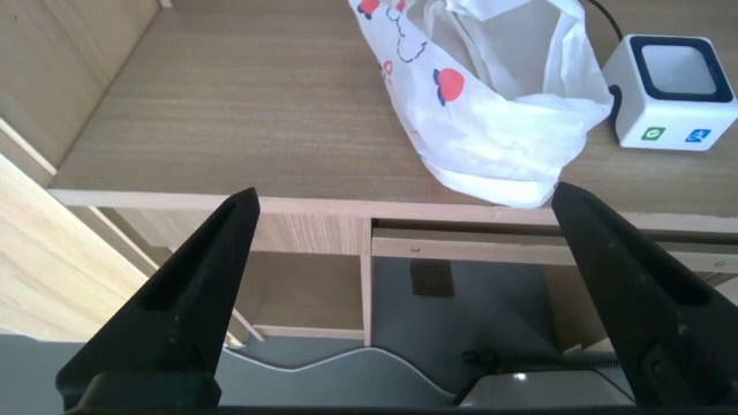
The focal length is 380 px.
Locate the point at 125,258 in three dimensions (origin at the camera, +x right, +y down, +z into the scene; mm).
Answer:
(-342, 58, 528)

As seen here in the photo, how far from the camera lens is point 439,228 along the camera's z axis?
46.3cm

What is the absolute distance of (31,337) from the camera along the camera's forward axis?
40.81 inches

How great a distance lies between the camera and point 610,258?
9.8 centimetres

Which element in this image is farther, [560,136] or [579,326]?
[579,326]

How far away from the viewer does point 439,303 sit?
3.486ft

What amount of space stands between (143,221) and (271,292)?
52.2 centimetres

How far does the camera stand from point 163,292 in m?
0.086

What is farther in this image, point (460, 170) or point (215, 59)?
point (215, 59)

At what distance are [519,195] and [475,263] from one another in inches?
32.67

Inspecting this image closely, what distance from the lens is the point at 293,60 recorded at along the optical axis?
491 mm

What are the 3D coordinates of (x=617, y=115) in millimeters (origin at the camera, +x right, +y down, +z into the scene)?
(277, -113, 424)

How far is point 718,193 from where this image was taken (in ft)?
1.273

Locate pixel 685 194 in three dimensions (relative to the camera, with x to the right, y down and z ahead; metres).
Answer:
(0.321, -0.023, 0.386)

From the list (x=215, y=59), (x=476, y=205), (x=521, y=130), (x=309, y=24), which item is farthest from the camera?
(x=309, y=24)

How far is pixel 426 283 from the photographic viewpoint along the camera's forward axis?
3.582 feet

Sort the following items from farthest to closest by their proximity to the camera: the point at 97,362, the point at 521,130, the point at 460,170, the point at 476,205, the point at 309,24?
the point at 309,24
the point at 476,205
the point at 460,170
the point at 521,130
the point at 97,362

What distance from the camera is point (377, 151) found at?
0.407 m

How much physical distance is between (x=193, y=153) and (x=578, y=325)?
940 millimetres

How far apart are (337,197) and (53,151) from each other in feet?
0.981

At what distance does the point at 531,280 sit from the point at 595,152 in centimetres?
76.6

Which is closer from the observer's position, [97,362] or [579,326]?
[97,362]

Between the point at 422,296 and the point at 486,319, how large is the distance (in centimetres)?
18.1
